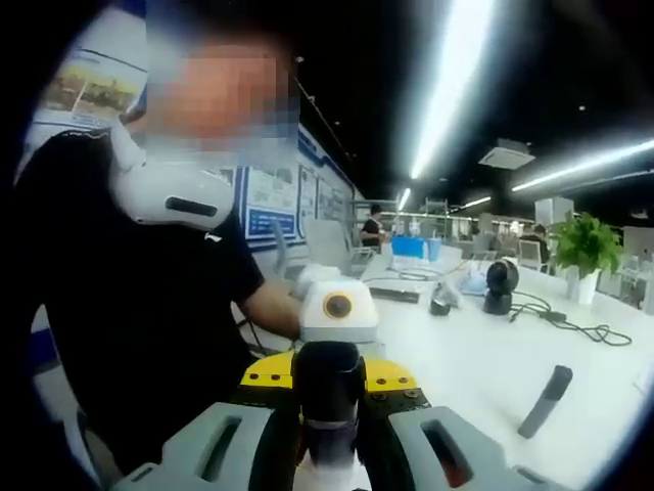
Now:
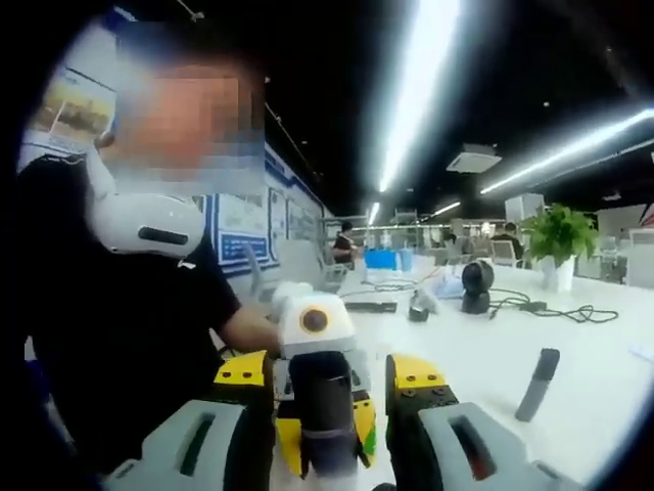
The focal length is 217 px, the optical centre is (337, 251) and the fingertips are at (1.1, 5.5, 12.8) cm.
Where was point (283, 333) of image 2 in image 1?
[305, 316]
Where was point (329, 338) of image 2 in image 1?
[351, 325]
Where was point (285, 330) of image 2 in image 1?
[307, 313]
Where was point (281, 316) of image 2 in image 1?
[305, 298]
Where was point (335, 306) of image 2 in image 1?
[360, 293]
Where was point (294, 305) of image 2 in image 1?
[319, 289]
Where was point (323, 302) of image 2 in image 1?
[348, 288]
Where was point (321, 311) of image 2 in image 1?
[345, 297]
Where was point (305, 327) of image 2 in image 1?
[327, 312]
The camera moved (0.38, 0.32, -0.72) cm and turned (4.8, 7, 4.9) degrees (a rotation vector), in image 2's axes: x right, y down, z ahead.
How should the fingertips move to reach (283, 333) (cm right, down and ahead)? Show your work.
In image 1: (305, 316)
Lens distortion: too large to triangulate
Estimated depth ≈ 18.5 cm
Right of the camera ≈ -5.0 cm
Down from the camera ≈ 7.6 cm
From the fingertips = (right, down, depth) - fingertips = (-5.0, 7.6, 18.5) - (1.1, 5.5, 12.8) = (-6.1, 2.1, 5.7) cm
Between the fingers? no
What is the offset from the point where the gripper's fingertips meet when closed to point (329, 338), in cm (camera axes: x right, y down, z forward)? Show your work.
In image 1: (351, 325)
Lens distortion: small
Corrected for the turn = (351, 325) rotated by (-4.8, -7, -4.9) degrees = (332, 345)
Shift in y = 345 - 338 = 7 px, too small to triangulate
Estimated depth ≈ 19.6 cm
Right of the camera ≈ -0.8 cm
Down from the camera ≈ 8.3 cm
From the fingertips = (right, down, depth) - fingertips = (-0.8, 8.3, 19.6) - (1.1, 5.5, 12.8) = (-1.9, 2.8, 6.8) cm
Between the fingers? no
